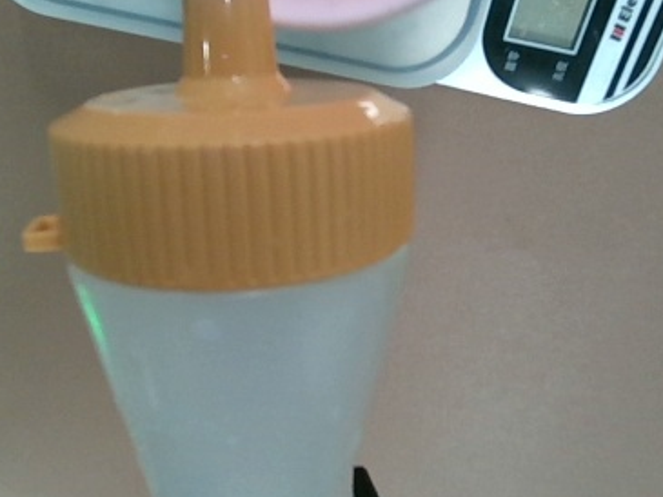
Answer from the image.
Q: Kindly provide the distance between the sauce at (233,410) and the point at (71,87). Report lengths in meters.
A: I'd say 0.201 meters.
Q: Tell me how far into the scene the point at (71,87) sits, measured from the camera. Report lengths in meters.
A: Approximately 0.262 meters.
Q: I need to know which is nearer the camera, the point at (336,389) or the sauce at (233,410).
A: The sauce at (233,410) is the nearer one.
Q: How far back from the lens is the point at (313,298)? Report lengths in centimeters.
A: Maybe 8.9 centimeters.
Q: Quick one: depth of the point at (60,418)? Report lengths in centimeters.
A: It's about 38.5 centimeters away.
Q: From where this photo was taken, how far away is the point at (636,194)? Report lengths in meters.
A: The camera is 0.245 meters from the point at (636,194).
